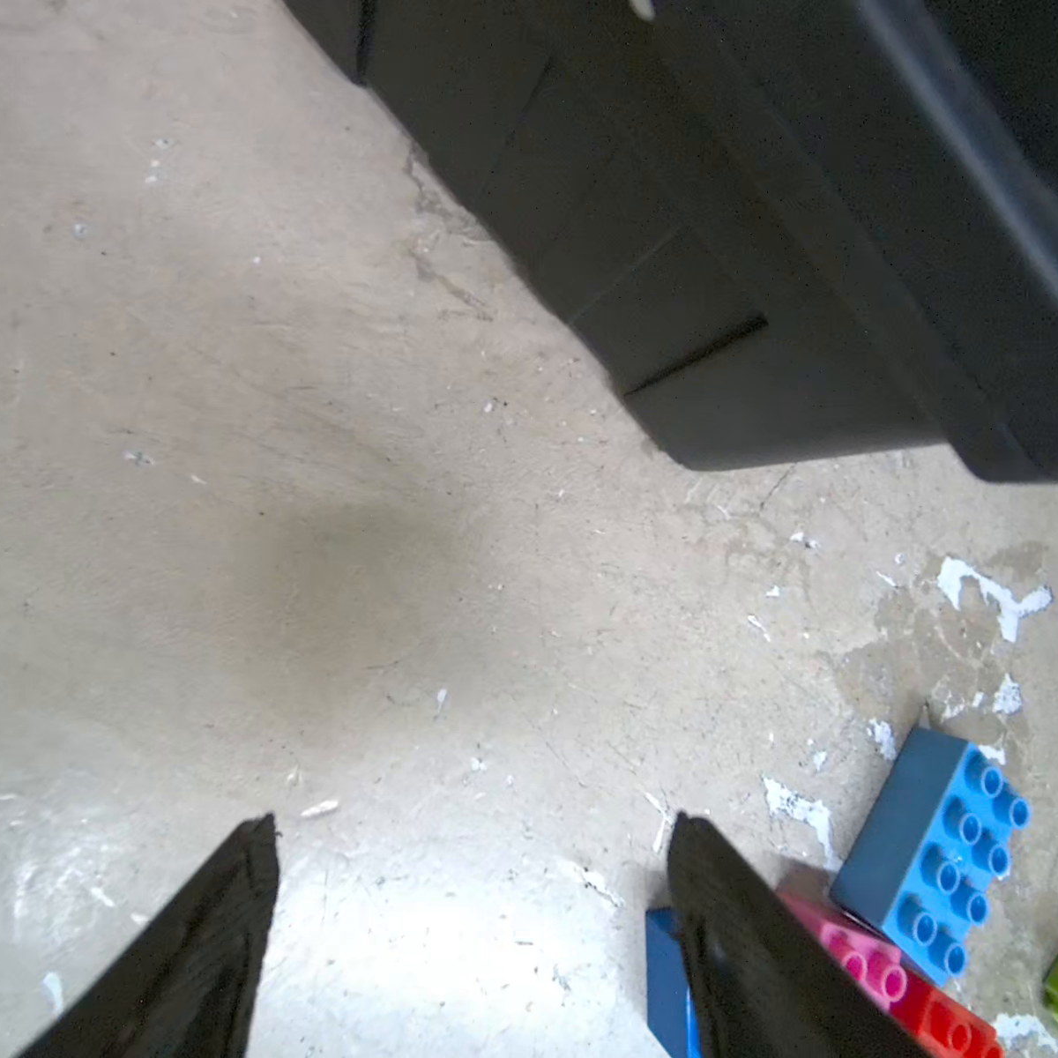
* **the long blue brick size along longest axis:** 6 cm
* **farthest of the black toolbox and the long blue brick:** the long blue brick
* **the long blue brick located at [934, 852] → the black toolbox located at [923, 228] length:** 19 cm
